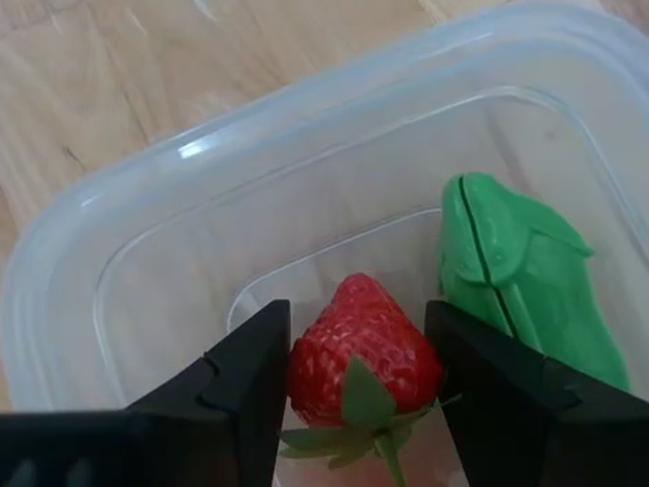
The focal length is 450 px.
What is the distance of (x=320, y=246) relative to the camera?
12.7 cm

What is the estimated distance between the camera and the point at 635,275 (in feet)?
0.388

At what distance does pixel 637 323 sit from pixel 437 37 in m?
0.098

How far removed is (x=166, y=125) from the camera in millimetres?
137

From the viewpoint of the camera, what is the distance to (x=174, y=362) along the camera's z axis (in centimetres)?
12.7

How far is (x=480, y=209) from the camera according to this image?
0.093 meters

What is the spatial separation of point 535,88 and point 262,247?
0.092 metres

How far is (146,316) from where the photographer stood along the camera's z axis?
12.9cm

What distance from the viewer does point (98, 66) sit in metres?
0.142

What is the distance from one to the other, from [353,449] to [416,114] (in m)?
0.092

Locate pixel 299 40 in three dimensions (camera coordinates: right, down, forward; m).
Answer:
(-0.008, -0.063, 0.138)

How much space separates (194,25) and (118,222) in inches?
2.64

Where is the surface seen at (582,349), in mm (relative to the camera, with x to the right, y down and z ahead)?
(53, 22, 91)

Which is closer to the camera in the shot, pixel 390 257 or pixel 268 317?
pixel 268 317

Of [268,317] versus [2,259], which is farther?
[2,259]

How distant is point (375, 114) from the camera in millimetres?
132

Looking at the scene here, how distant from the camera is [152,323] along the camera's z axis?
0.423 feet

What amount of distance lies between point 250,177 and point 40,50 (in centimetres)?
8.4

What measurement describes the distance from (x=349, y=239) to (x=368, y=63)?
2.14 inches

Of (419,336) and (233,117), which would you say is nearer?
(419,336)

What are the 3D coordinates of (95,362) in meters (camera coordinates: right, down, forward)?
(-0.067, 0.035, 0.129)
